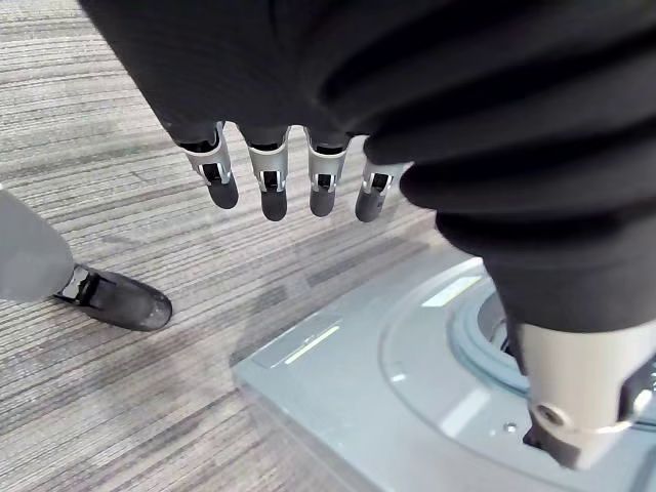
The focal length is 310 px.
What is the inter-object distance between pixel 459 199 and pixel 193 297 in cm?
53.1

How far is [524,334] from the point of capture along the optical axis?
56mm

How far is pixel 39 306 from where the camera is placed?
419 millimetres

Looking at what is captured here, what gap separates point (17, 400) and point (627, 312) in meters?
0.612

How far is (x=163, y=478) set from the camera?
46.8cm

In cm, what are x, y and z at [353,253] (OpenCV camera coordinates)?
(3.7, -0.2, 66.1)

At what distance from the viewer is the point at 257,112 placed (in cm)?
6.7

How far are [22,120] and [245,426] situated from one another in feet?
1.891

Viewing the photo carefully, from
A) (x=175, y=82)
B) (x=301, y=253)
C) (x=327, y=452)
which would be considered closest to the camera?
(x=175, y=82)

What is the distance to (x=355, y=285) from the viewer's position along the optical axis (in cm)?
65.5

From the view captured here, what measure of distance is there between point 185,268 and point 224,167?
0.426 metres

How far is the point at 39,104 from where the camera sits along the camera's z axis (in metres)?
0.446

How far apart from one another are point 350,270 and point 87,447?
0.502m

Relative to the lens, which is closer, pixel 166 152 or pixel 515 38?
pixel 515 38

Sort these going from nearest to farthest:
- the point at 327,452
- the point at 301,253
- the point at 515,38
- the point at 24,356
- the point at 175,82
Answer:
the point at 515,38 < the point at 175,82 < the point at 327,452 < the point at 24,356 < the point at 301,253

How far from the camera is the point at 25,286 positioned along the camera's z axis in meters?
0.252

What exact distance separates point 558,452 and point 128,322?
520 millimetres

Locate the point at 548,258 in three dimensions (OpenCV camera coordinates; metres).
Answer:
(0.031, 0.001, 0.045)

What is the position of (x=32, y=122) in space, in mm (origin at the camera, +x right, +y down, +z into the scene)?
(-439, -191, 440)

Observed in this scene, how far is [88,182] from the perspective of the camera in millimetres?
463

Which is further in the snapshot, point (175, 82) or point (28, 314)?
point (28, 314)

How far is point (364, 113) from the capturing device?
0.052 m

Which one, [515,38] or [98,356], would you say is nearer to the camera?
[515,38]
